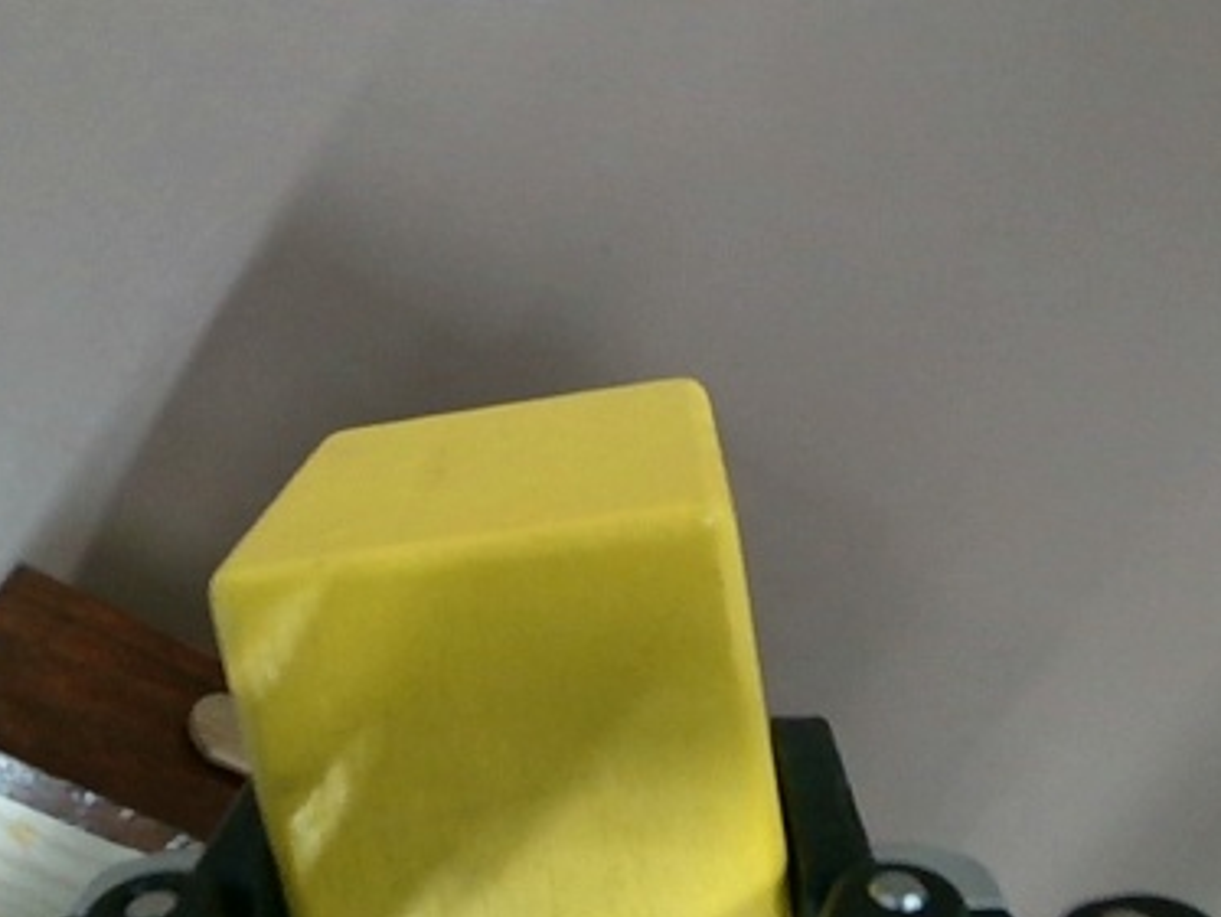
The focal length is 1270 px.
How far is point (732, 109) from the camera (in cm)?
43.4
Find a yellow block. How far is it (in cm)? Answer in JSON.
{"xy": [484, 618], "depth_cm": 11.5}
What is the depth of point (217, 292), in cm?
43.0
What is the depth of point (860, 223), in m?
0.452
